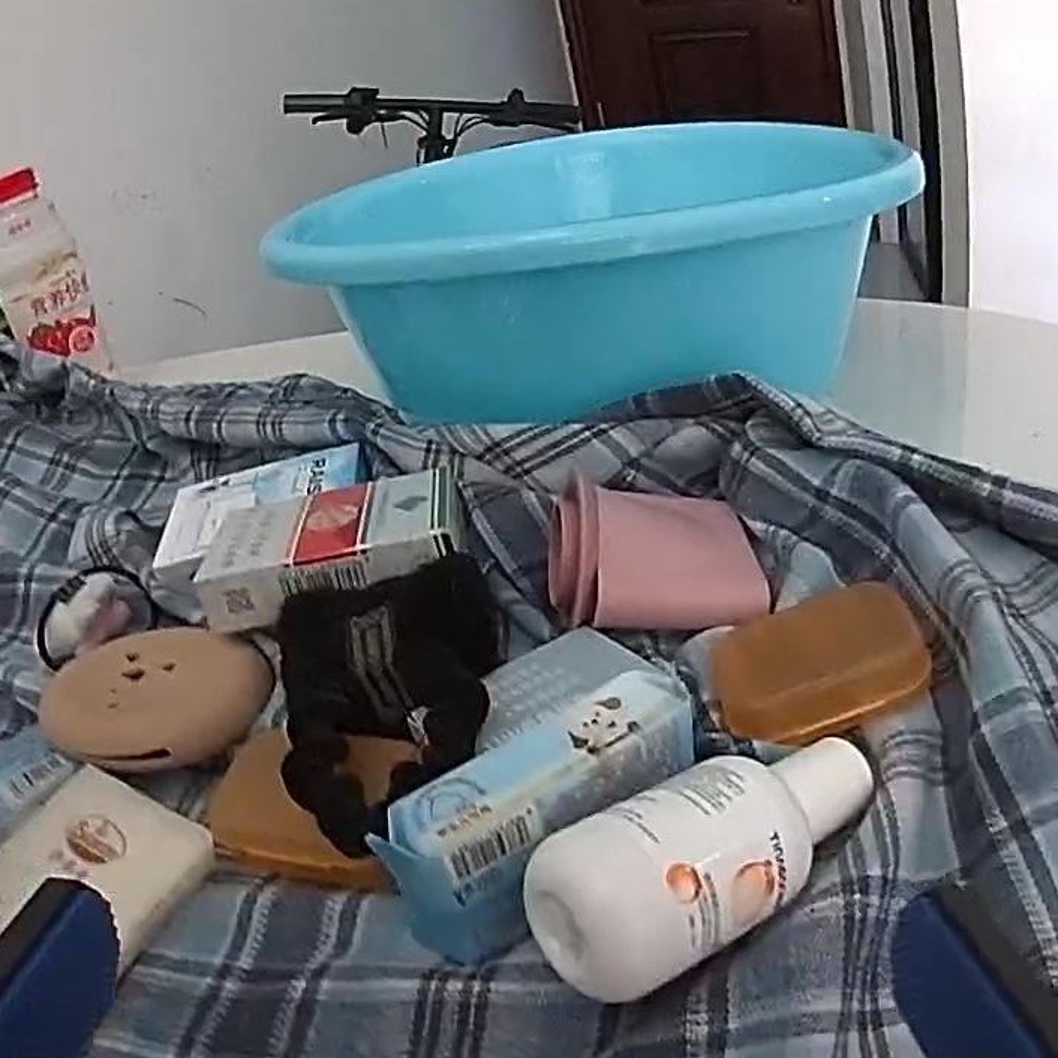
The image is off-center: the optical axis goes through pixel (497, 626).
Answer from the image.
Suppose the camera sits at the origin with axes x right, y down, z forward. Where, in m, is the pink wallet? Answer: (0.040, -0.020, 0.279)
